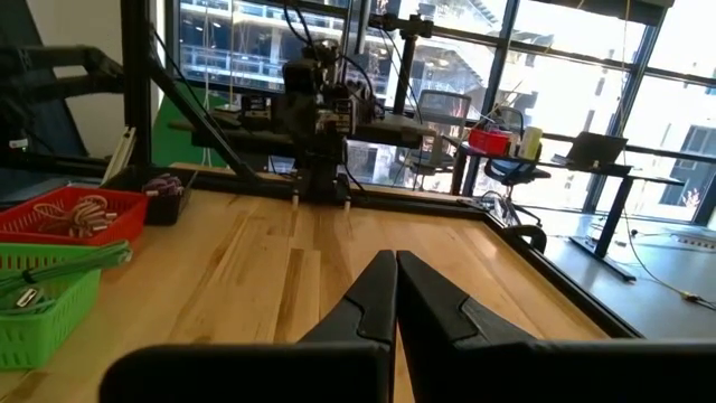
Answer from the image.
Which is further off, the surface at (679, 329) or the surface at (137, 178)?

surface at (679, 329)

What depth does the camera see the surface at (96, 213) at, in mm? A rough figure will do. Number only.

373

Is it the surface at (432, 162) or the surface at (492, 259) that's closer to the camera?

surface at (492, 259)

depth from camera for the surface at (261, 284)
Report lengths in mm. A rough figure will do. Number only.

444

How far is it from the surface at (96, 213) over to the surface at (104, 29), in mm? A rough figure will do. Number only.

3165

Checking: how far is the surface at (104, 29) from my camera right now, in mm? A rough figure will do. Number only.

2706

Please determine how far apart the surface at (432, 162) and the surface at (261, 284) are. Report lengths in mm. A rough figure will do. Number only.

2745

